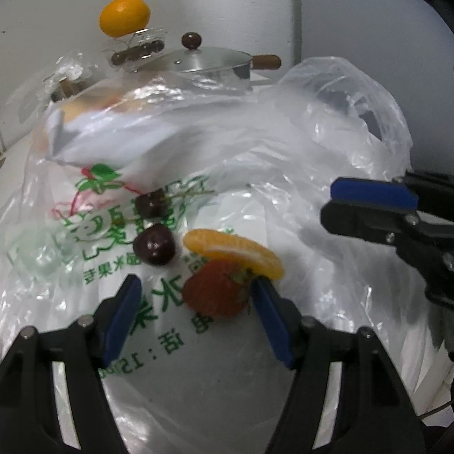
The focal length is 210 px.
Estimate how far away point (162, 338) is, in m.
0.114
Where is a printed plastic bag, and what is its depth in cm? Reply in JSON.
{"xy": [196, 383], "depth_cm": 9.6}
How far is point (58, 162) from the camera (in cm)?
10.3
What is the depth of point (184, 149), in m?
0.141
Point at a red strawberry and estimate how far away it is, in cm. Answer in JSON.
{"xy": [219, 289], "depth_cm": 10.1}
